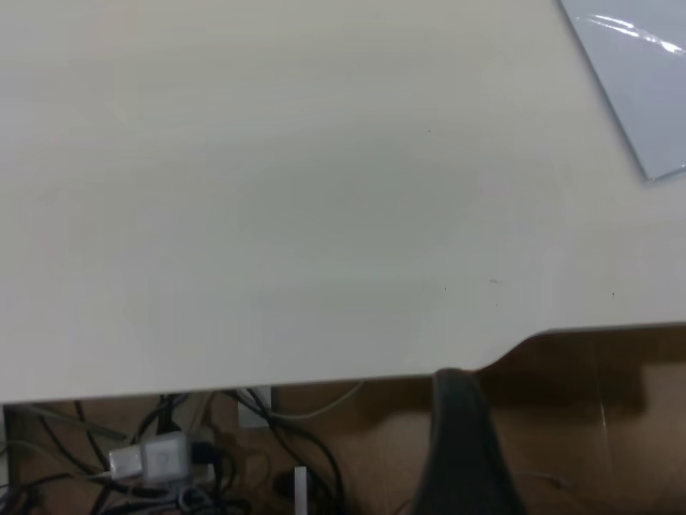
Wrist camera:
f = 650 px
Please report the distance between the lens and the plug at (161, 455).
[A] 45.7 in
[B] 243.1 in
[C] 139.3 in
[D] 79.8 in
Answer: A
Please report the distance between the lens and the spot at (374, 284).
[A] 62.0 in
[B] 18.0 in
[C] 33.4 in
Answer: B
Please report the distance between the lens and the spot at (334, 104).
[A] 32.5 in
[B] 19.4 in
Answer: B
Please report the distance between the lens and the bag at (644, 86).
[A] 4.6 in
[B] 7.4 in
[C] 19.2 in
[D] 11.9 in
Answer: C
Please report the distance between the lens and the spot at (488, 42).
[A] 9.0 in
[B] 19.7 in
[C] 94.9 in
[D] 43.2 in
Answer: B
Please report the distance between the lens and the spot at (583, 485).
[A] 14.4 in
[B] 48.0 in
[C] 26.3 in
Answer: B
